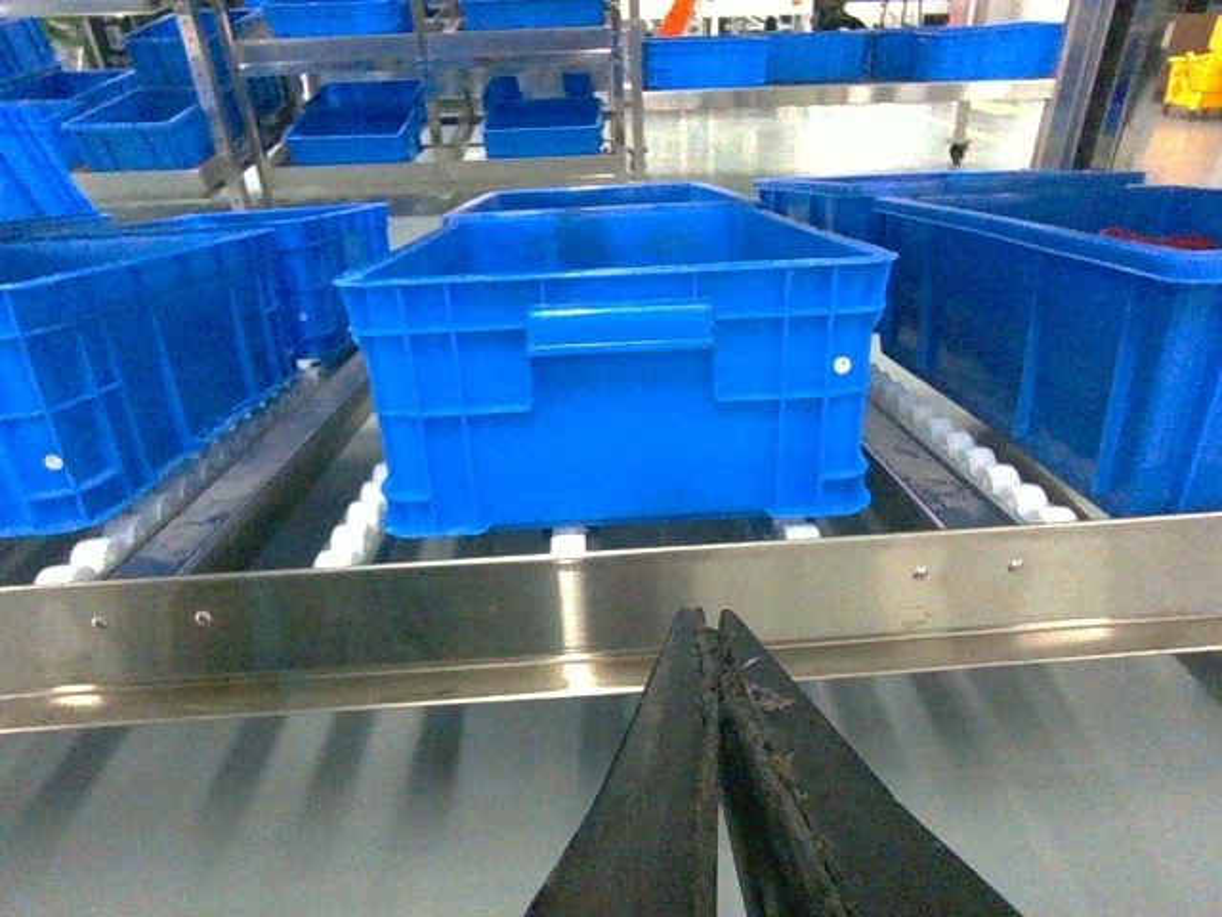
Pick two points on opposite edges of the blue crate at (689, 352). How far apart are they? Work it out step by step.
Actual size ~ 29.1 cm
Endpoints: (369, 370), (869, 343)
Size in the image = sqrt((869 - 369)**2 + (370 - 343)**2) = 501 px
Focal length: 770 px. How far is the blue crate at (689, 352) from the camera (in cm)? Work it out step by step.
Distance from the camera = focal length * actual size / size in the image = 770 * 29.1 / 501 = 44.7 cm
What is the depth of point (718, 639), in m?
0.117
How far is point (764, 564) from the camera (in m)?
0.429
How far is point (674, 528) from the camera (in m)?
0.508
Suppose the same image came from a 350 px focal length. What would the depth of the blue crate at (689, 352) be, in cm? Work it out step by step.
Distance from the camera = focal length * actual size / size in the image = 350 * 29.1 / 501 = 20.3 cm
